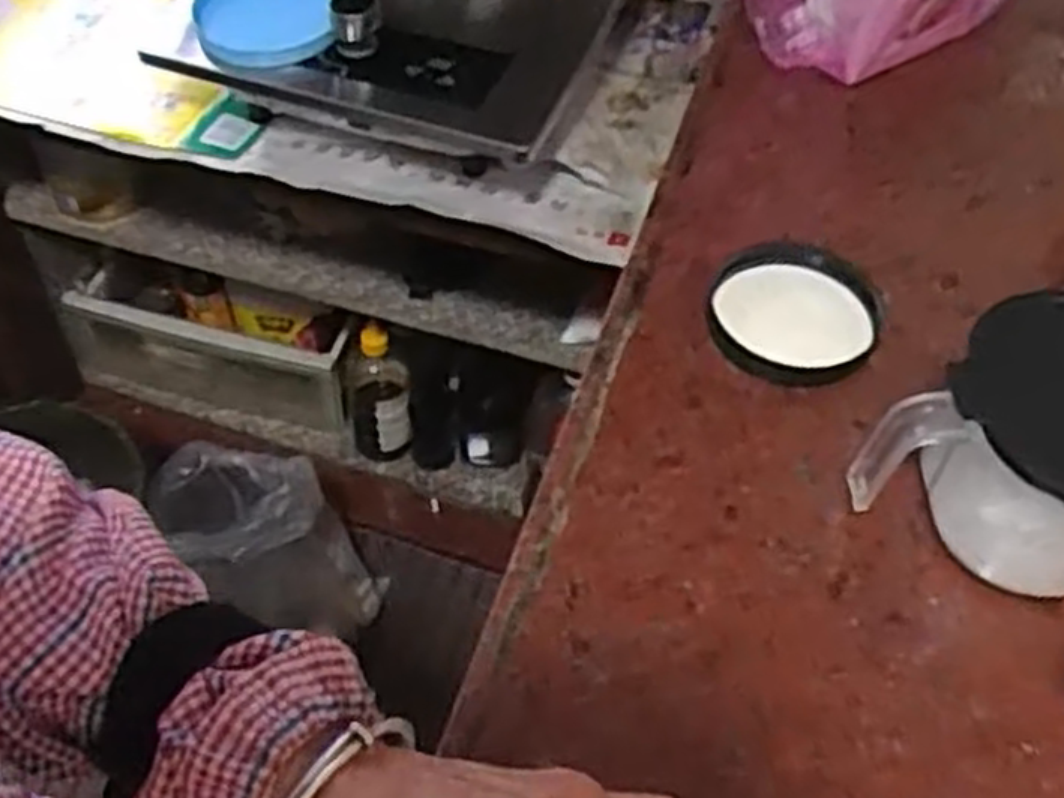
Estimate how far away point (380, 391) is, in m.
1.404
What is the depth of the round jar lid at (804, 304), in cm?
63.6
